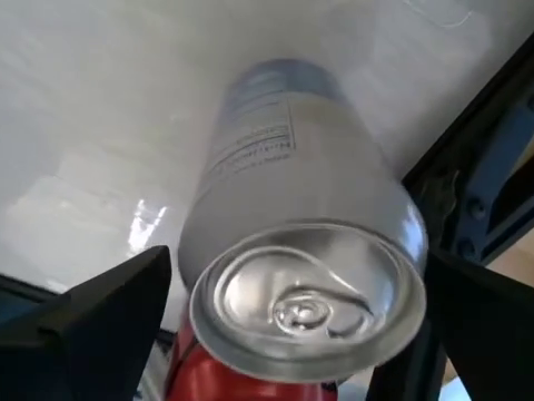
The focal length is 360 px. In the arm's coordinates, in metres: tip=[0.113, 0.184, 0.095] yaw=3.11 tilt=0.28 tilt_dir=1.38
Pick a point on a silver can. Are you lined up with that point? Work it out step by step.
Silver can: at (303, 250)
Going straight down, the gripper lands at: (301, 263)
Error right in the picture: about -0.002 m
Error up in the picture: about 0.021 m
Picture right, in the arm's axes = (cos(yaw), sin(yaw)) = (cos(3.11), sin(3.11)) = (-1.000, 0.032)
Picture up, in the arm's axes = (-sin(yaw), cos(yaw)) = (-0.032, -1.000)
Move = error right * picture right + error up * picture up = -0.002 * (-1.000, 0.032) + 0.021 * (-0.032, -1.000) = (0.001, -0.021) m
New position = tip + move = (0.113, 0.184) + (0.001, -0.021) = (0.114, 0.163) m
Distance to move = sqrt(0.001^2 + (-0.021)^2) = 0.021 m
Lined up (within 0.02 m)? 0.021 >= 0.02, so no
